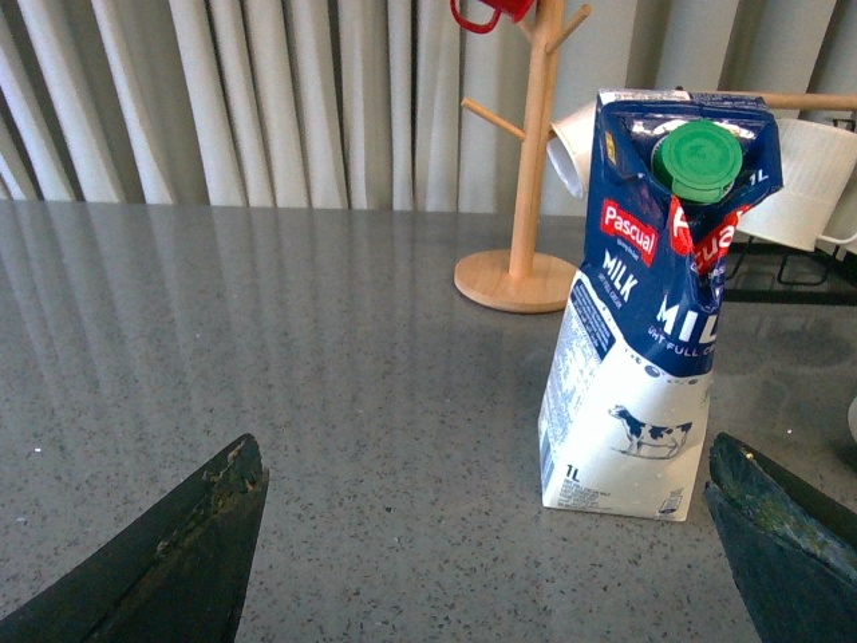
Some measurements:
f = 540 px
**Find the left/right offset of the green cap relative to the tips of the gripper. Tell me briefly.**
Roughly 3.6 inches to the right for the green cap.

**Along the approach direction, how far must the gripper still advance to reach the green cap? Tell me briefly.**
5.0 inches from the fingertips.

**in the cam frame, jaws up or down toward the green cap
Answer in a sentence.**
Camera frame says up.

